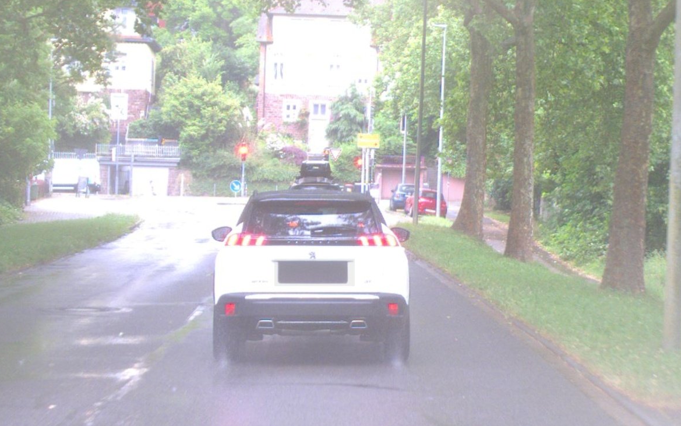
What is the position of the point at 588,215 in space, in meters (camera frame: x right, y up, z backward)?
(9.49, -0.09, -76.03)

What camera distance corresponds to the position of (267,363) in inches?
671

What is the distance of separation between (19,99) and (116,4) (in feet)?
33.3

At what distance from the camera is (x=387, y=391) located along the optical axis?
1681 centimetres

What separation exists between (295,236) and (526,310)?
8.39 m

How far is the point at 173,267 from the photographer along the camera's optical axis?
55.4ft

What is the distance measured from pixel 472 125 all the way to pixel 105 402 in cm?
4941

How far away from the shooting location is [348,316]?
16.9 metres

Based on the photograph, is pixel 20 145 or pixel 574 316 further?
pixel 20 145

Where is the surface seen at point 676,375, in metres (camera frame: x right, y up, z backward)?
(2.59, -1.24, -15.31)

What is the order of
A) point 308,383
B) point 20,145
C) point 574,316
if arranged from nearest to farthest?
point 308,383 < point 574,316 < point 20,145

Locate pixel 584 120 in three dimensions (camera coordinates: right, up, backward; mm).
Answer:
(7912, 2961, -64691)

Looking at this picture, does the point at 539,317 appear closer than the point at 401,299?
No

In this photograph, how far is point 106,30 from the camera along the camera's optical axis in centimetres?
5673

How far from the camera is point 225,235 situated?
19.3m

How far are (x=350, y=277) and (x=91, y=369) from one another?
7.63ft

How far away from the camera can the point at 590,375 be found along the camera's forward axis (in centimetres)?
1696

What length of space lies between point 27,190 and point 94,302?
60.2 metres

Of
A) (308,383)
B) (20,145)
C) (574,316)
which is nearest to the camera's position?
(308,383)

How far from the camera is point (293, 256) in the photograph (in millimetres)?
16849

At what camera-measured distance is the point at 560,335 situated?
68.2 ft

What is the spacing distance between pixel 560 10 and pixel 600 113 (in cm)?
1109

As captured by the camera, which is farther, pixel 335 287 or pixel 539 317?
pixel 539 317
